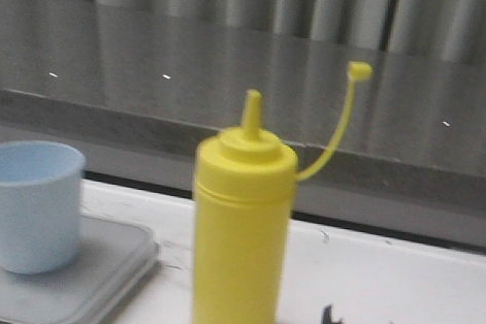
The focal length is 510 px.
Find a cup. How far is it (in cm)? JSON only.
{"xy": [47, 219], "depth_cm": 35.9}
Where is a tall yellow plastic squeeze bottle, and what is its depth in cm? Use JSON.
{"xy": [247, 176], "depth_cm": 30.3}
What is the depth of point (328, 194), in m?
0.562
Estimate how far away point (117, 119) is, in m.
0.552
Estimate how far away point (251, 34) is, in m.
1.027
